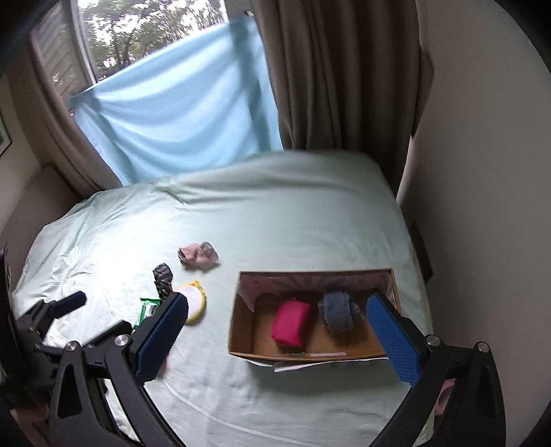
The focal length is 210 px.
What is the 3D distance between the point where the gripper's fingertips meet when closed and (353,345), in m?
0.349

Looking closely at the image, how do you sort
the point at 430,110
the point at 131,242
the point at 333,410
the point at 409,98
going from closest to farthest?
the point at 333,410 < the point at 430,110 < the point at 409,98 < the point at 131,242

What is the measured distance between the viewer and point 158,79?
0.670m

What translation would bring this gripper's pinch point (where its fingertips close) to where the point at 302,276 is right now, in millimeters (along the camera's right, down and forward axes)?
(48, 45, 278)

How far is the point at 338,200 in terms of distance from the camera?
0.617 m

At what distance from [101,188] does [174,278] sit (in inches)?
40.48

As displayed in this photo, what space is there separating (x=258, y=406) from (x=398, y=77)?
1.047 m

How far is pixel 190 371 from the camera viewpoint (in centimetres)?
39.4

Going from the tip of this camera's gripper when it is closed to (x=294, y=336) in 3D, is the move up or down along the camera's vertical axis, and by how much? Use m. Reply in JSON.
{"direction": "down", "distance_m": 0.159}

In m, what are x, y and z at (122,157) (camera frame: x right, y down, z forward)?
(-0.983, -0.494, 1.008)

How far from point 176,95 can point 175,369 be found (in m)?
1.078

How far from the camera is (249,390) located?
1.166ft

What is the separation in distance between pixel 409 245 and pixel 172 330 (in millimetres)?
565

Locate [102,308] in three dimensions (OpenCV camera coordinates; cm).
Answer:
(-61.2, 25.9, 51.7)

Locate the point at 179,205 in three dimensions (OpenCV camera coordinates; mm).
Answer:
(-373, -116, 747)

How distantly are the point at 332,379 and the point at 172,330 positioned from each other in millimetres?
394

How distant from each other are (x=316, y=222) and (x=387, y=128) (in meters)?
0.519

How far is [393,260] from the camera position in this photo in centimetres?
47.1

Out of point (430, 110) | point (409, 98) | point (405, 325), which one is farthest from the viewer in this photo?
point (409, 98)

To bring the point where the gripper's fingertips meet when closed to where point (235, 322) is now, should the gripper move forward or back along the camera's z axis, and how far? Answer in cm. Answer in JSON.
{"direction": "forward", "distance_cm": 23.7}

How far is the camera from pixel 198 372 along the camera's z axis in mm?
391

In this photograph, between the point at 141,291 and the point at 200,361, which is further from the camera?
the point at 141,291

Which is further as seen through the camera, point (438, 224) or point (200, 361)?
point (438, 224)

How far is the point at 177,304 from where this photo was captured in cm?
9.7

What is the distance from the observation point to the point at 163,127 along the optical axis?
886mm

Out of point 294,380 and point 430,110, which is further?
point 430,110

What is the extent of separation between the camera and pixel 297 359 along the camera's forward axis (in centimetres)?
30.4
